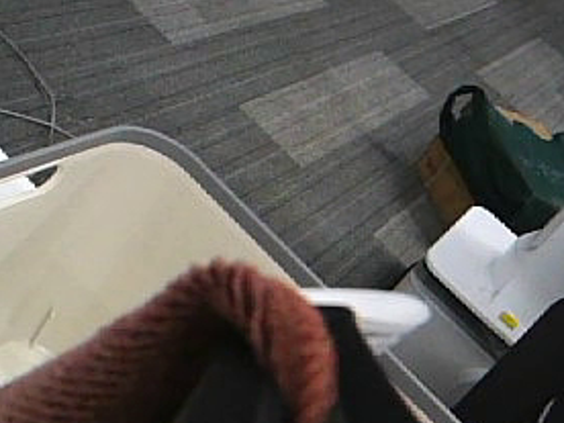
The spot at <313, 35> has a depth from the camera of 11 ft.
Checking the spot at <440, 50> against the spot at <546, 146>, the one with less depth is the spot at <546, 146>.
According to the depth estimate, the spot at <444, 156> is 9 ft from the camera.
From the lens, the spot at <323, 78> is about 10 ft away.
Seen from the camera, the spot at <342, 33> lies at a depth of 11 ft.
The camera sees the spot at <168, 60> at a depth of 9 ft.
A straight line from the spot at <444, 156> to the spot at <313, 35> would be 2 ft long.
